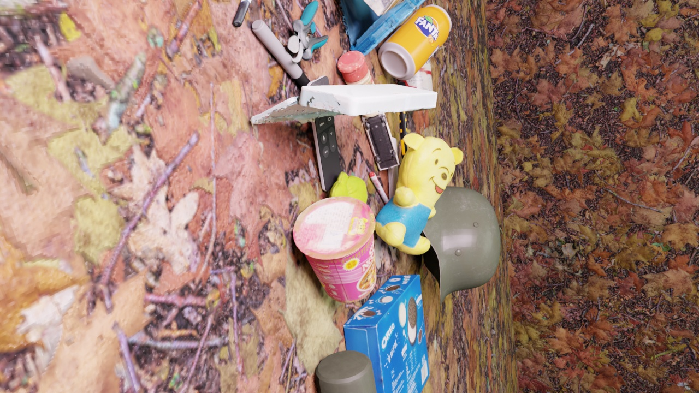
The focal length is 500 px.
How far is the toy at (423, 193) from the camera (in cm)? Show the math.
Endpoints: (437, 137), (396, 248)
Physical span ≈ 20.2 cm
Apparent span = √((437 − 396)² + (248 − 137)²) = 118 px
Distance from the camera = focal length × physical span / apparent span = 500 × 20.2 / 118 = 85.6 cm
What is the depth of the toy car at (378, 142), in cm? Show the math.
Endpoints: (373, 116), (391, 168)
Physical span ≈ 9.4 cm
Apparent span = √((391 − 373)² + (168 − 116)²) = 55 px
Distance from the camera = focal length × physical span / apparent span = 500 × 9.4 / 55 = 85.5 cm
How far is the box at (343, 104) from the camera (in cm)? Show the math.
Endpoints: (255, 115), (436, 106)
Physical span ≈ 20.1 cm
Apparent span = √((436 − 255)² + (115 − 106)²) = 181 px
Distance from the camera = focal length × physical span / apparent span = 500 × 20.1 / 181 = 55.5 cm
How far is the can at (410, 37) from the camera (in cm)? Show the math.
Endpoints: (446, 11), (386, 71)
Physical span ≈ 15.4 cm
Apparent span = √((446 − 386)² + (71 − 11)²) = 85 px
Distance from the camera = focal length × physical span / apparent span = 500 × 15.4 / 85 = 90.6 cm
